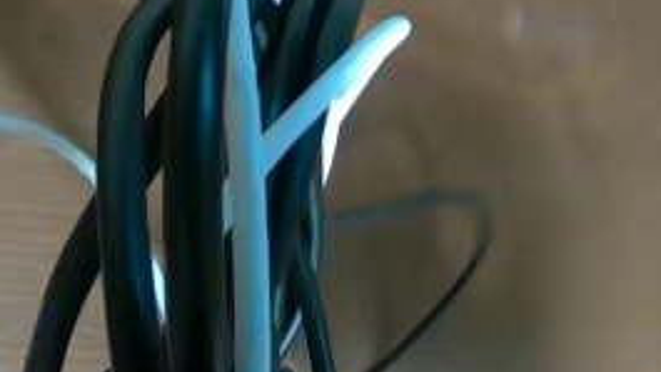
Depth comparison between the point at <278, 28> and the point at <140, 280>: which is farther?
the point at <278, 28>
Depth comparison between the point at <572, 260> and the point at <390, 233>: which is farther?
the point at <572, 260>
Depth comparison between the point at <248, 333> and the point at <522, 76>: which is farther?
the point at <522, 76>
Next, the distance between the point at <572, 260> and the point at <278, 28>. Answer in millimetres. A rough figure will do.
430 mm
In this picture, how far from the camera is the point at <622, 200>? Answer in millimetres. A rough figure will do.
540 mm
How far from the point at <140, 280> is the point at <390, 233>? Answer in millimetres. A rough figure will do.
335 mm
